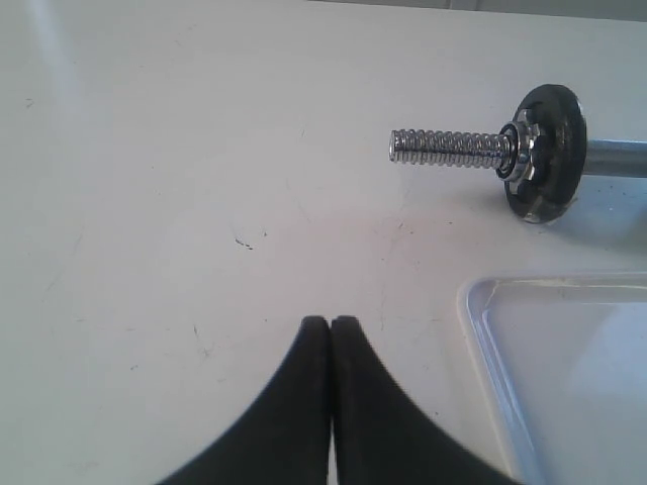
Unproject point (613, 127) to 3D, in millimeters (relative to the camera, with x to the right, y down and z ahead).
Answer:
(264, -84, 455)

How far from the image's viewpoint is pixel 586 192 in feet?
1.280

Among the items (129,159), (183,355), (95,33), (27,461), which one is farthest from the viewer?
(95,33)

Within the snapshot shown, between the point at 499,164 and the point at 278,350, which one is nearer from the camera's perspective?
the point at 278,350

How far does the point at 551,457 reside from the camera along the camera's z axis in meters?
0.231

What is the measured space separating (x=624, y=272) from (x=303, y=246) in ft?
0.677

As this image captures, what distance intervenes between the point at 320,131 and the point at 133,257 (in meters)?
0.195

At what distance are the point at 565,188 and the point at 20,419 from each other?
313mm

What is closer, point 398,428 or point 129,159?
point 398,428

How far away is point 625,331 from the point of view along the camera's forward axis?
289mm

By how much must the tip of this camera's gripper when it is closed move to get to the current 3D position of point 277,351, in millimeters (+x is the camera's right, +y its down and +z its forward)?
(-25, 37, 143)

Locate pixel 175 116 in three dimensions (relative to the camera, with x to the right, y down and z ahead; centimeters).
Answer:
(-12.6, -8.9, 43.0)

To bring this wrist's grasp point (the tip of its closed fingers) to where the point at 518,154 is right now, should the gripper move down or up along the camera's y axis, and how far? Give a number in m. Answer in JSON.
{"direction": "up", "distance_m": 0.075}

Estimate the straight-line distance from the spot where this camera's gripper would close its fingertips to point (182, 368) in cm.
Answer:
15.6

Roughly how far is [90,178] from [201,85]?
15.8 centimetres

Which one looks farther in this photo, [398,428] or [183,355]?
[183,355]

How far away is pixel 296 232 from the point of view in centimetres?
33.2

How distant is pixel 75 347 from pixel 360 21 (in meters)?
0.502

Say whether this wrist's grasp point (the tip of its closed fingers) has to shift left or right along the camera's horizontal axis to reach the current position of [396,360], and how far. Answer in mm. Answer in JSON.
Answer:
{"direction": "right", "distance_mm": 38}

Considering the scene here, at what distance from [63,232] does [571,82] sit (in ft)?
1.606

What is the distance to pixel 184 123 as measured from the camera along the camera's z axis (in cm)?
42.3

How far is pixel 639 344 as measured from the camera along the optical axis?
11.16 inches

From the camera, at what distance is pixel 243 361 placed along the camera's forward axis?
10.12 inches

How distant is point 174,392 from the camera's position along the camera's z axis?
0.242m

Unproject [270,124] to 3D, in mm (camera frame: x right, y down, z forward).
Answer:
(-44, -83, 431)

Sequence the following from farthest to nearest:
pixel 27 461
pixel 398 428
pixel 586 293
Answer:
pixel 586 293, pixel 27 461, pixel 398 428

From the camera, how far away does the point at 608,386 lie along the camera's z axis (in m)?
0.261
